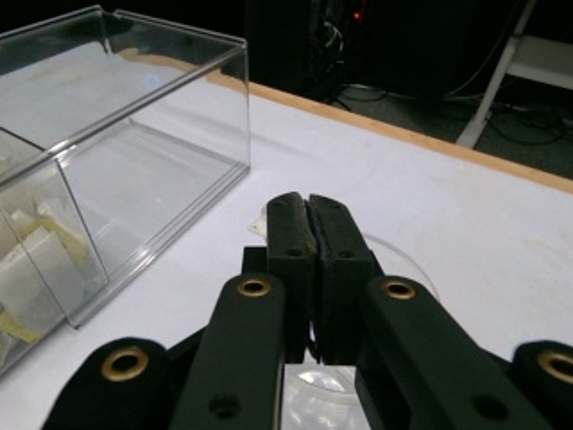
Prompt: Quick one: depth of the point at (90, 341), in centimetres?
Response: Looks like 22.1cm.

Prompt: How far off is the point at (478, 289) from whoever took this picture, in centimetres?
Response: The point at (478, 289) sits about 26.3cm away.

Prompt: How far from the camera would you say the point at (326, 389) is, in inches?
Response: Depth: 8.2in.

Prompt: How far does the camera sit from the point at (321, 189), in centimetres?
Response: Maybe 33.1cm.

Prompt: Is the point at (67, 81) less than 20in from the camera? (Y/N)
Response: Y

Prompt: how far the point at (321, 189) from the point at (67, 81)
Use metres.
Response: Around 0.231m.

